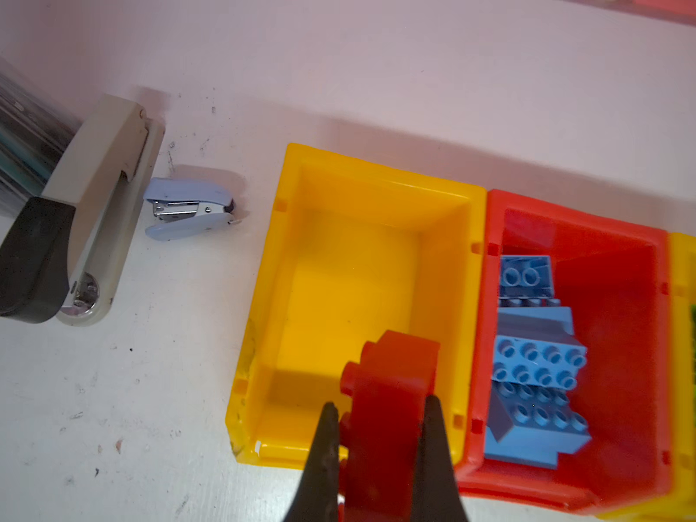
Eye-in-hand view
**In this picture, how far from the camera is the spot at (505,427) in centimeters?**
18.8 cm.

**In terms of distance to the camera, which is greater: the spot at (209,86) or the spot at (5,141)?**
The spot at (209,86).

**What depth does the camera see the spot at (205,354) at in centimeters?**
21.7 cm.

**Camera-wise, the spot at (411,27) or the spot at (174,182), which is closer?**
The spot at (174,182).

